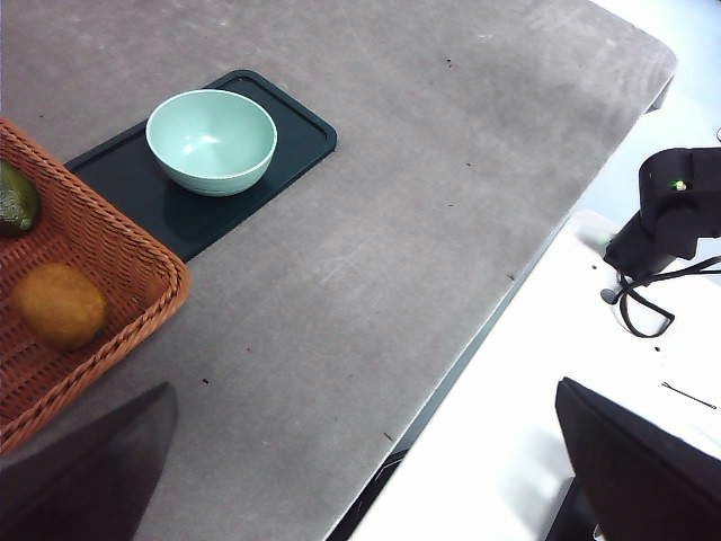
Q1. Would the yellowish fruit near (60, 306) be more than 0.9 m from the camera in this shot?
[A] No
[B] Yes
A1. [A]

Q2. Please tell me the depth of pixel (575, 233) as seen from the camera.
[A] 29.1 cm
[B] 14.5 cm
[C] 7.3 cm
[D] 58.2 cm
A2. [D]

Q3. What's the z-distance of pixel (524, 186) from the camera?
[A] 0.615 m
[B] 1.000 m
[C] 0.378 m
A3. [A]

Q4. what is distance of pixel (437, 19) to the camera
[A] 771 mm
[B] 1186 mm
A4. [A]

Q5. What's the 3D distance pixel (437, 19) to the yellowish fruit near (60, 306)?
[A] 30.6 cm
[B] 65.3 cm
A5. [B]

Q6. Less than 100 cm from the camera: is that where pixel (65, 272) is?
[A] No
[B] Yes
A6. [B]

